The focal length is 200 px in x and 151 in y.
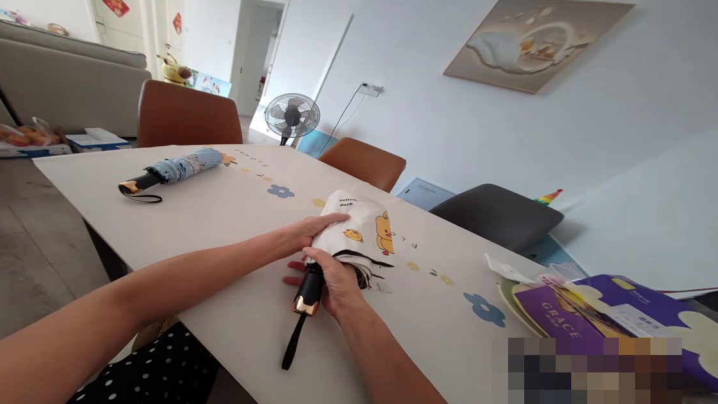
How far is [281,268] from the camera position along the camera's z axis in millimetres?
290

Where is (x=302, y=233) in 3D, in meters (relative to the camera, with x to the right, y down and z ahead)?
(-0.087, 0.065, 0.299)

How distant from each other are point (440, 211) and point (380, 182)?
65.7 centimetres

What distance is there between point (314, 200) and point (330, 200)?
163 millimetres

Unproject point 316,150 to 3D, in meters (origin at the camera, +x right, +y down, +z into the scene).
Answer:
(-0.414, -0.652, 1.932)

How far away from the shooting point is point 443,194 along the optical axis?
188.6 centimetres

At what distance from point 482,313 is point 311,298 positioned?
0.376m

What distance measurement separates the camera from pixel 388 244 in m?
0.373

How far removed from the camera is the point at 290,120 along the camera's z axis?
1536mm

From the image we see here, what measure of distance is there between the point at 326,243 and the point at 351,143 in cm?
86.9

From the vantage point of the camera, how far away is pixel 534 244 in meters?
1.459

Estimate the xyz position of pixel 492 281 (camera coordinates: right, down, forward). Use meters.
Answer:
(0.304, 0.254, 0.582)

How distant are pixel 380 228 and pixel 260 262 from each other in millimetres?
219

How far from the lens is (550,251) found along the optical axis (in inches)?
58.74

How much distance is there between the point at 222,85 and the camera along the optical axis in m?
3.236

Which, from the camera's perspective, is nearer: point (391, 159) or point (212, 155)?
point (212, 155)

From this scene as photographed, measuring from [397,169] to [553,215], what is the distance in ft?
3.210

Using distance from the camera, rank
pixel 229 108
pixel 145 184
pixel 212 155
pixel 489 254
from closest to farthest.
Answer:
pixel 145 184
pixel 212 155
pixel 489 254
pixel 229 108

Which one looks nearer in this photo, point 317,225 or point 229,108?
point 317,225

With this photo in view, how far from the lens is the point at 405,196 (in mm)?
1914

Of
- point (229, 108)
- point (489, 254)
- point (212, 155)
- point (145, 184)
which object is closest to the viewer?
point (145, 184)

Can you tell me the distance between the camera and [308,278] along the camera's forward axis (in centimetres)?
25.8

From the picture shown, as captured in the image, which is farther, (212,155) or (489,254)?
(489,254)
